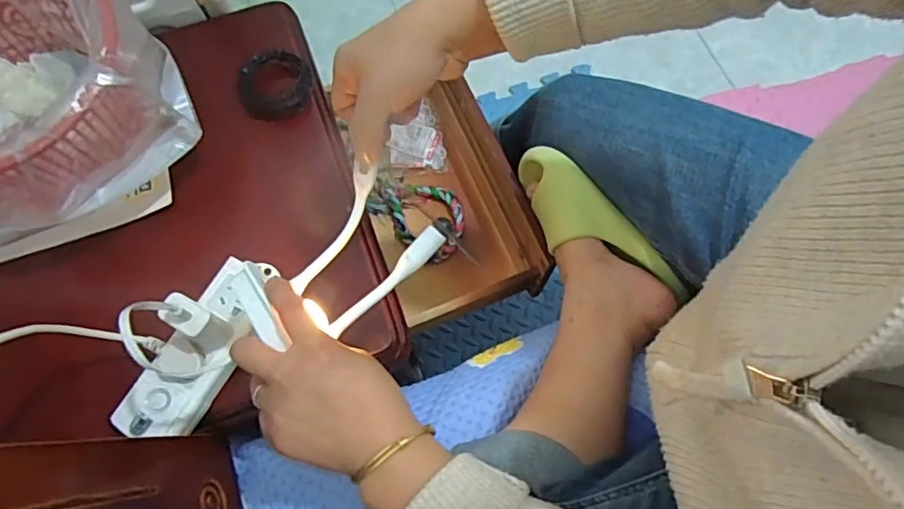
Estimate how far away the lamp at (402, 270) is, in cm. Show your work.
Edge pixels: (278, 352), (443, 218)
Real span ≈ 14.8 cm
Span in the image = √((443 - 278)² + (352 - 218)²) = 213 px
Focal length ≈ 560 px
Distance from the camera = focal length × real span / span in the image = 560 × 14.8 / 213 = 38.9 cm
